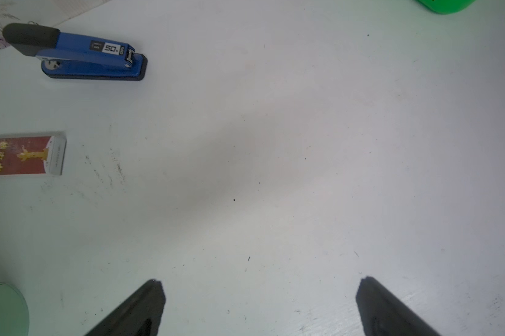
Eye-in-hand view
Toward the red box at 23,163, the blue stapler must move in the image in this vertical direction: down.
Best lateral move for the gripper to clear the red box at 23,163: right.
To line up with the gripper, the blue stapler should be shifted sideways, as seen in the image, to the right.
